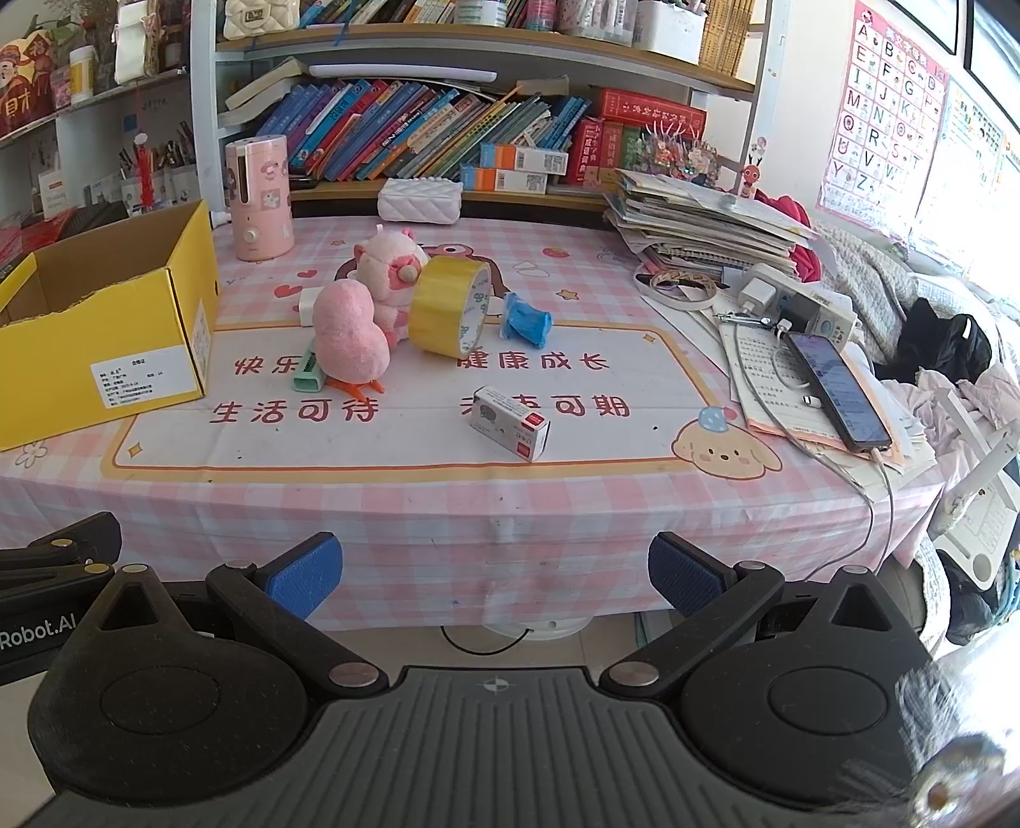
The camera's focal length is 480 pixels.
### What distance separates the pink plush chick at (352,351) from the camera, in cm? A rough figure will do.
The depth is 32 centimeters.

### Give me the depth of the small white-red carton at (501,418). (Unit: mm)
It's about 318 millimeters away.

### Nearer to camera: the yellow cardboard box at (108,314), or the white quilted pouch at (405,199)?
The yellow cardboard box, it seems.

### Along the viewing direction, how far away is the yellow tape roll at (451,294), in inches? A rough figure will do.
14 inches or so.

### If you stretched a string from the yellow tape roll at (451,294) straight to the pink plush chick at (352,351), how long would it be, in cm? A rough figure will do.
~9 centimeters

